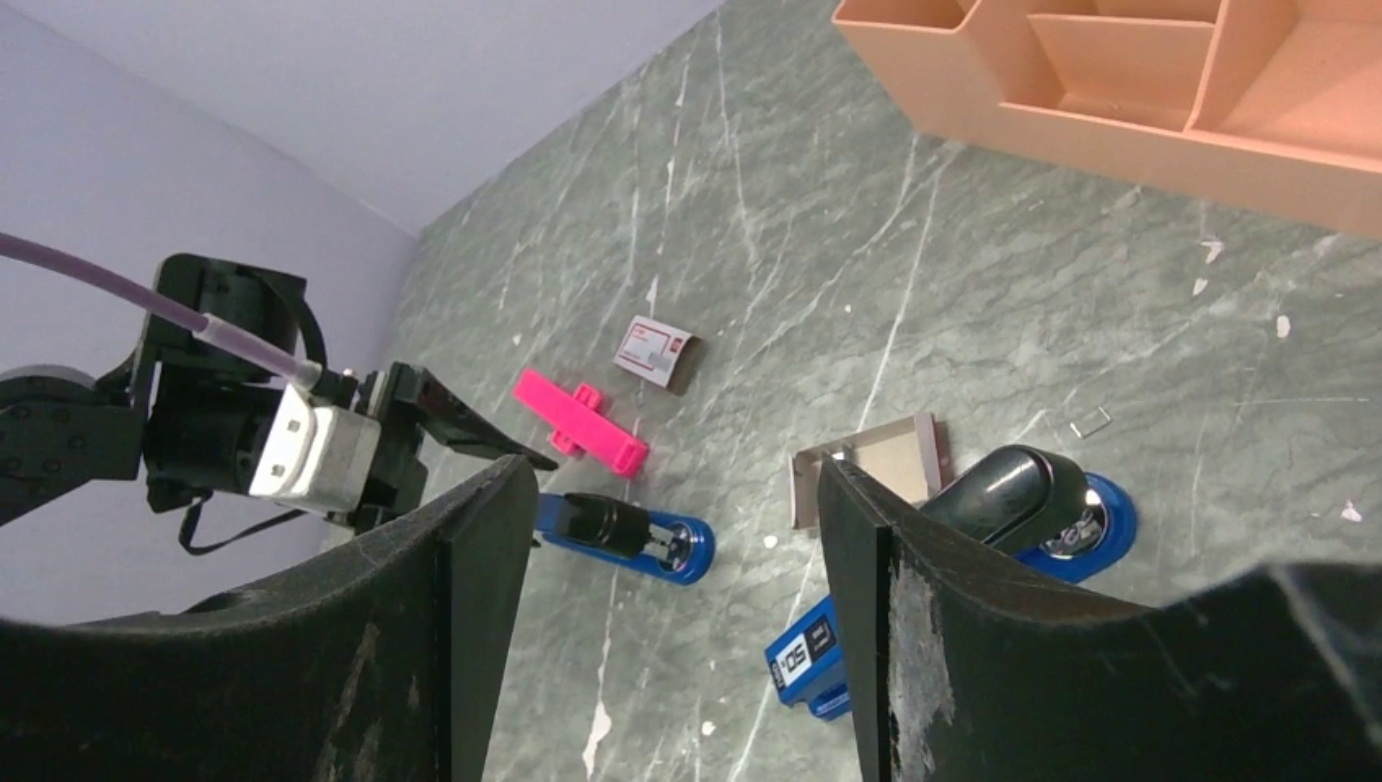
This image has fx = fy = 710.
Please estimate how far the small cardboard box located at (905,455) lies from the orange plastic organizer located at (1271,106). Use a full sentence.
A straight line from the small cardboard box located at (905,455) to the orange plastic organizer located at (1271,106) would be 7.4 inches long.
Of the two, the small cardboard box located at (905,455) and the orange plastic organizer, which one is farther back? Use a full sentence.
As for the small cardboard box located at (905,455) and the orange plastic organizer, the farther away is the small cardboard box.
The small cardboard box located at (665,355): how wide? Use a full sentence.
The small cardboard box located at (665,355) is roughly 1.5 inches across.
